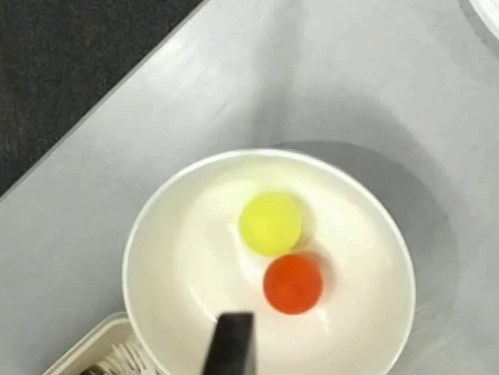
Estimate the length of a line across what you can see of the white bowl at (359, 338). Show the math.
Actual size ≈ 17.6 cm
Opposite edges: (133, 224), (408, 338)
Apparent size = √((408 - 133)² + (338 - 224)²) = 298 px
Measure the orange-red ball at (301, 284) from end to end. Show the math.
Actual size ≈ 4.0 cm
Opposite edges: (262, 284), (324, 284)
Apparent size = 324 - 262 = 62 px
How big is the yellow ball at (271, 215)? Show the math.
Actual size ≈ 4.2 cm
Opposite edges: (271, 191), (271, 258)
Apparent size = 258 - 191 = 67 px
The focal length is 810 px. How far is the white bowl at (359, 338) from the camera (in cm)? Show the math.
Distance = focal length × actual size / apparent size = 810 × 17.6 / 298 = 47.8 cm
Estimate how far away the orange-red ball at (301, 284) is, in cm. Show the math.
Distance = focal length × actual size / apparent size = 810 × 4.0 / 62 = 52.3 cm
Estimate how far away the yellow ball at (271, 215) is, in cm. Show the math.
Distance = focal length × actual size / apparent size = 810 × 4.2 / 67 = 50.8 cm
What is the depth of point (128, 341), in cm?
58.2
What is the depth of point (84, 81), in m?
1.34
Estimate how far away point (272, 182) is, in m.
0.52
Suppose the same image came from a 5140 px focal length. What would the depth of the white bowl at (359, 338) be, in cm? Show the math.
Distance = focal length × actual size / apparent size = 5140 × 17.6 / 298 = 303.6 cm
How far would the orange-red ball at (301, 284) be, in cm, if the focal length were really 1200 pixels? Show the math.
Distance = focal length × actual size / apparent size = 1200 × 4.0 / 62 = 77.4 cm
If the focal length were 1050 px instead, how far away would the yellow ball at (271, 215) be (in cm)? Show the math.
Distance = focal length × actual size / apparent size = 1050 × 4.2 / 67 = 65.8 cm
